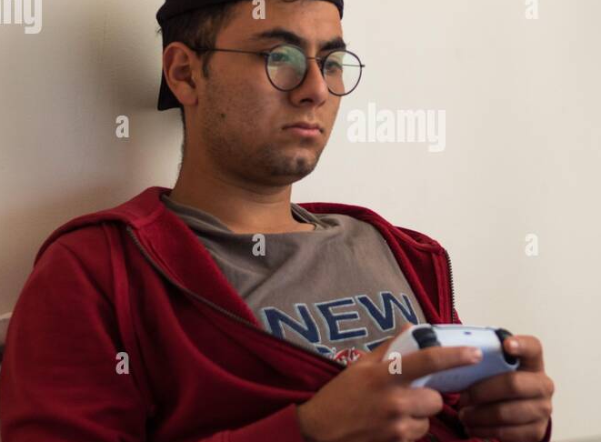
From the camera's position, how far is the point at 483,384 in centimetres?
122

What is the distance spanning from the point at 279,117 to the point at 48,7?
403 millimetres

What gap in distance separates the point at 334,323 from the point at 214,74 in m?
0.39

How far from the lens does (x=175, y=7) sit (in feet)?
5.27

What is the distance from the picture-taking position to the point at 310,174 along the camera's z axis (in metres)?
1.76

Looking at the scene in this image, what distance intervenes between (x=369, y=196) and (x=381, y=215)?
11 centimetres

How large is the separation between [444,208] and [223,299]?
718 mm

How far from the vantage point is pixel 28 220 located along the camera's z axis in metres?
1.63

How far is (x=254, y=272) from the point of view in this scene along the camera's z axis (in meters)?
1.49

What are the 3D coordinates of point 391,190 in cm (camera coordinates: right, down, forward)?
(16, -5, 196)

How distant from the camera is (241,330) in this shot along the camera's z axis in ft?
4.50

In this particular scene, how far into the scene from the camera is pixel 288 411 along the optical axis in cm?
117

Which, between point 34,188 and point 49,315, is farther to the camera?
point 34,188

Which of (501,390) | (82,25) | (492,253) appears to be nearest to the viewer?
(501,390)

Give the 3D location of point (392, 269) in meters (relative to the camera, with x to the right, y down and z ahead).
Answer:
(0.13, 0.07, 1.63)

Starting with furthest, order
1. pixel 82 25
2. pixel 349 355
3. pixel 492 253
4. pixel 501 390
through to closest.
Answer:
pixel 492 253 → pixel 82 25 → pixel 349 355 → pixel 501 390

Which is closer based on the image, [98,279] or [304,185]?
[98,279]

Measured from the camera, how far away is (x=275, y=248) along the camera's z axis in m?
1.52

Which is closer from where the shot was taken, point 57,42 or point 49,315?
point 49,315

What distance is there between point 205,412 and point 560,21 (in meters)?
1.19

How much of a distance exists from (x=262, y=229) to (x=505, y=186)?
2.12 ft

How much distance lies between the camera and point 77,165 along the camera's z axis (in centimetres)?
168

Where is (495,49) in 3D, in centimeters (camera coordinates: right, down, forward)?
(37, -32, 208)
